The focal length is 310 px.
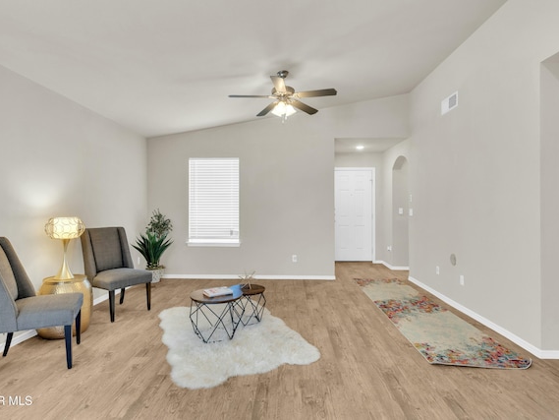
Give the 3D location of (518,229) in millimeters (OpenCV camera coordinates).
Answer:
(2247, 185, 2964)

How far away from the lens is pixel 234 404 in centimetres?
204

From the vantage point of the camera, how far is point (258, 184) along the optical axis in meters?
5.67

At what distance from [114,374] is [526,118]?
13.5 ft

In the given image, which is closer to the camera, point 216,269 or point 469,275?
point 469,275

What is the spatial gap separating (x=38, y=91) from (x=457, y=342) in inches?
193

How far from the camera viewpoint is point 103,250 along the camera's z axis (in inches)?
155

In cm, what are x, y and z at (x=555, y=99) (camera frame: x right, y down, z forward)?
(235, -94, 269)

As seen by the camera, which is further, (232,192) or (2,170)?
(232,192)

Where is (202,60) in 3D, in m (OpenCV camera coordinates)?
(-0.79, -1.54, 3.24)

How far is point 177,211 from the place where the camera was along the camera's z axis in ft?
18.8

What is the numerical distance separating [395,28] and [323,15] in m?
0.91

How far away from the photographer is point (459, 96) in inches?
155

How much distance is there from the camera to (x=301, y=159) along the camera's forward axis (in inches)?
222

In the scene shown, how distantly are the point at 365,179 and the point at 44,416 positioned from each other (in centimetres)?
658

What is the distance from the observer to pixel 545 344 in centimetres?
268

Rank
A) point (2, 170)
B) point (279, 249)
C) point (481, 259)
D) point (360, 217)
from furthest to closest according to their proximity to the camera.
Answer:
point (360, 217), point (279, 249), point (481, 259), point (2, 170)

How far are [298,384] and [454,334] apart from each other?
1.85 m

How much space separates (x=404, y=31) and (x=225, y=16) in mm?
1930

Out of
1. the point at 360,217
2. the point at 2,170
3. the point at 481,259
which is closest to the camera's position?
the point at 2,170

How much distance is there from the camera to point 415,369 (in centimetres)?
250

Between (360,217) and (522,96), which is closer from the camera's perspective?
(522,96)

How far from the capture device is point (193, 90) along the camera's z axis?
3.90 metres
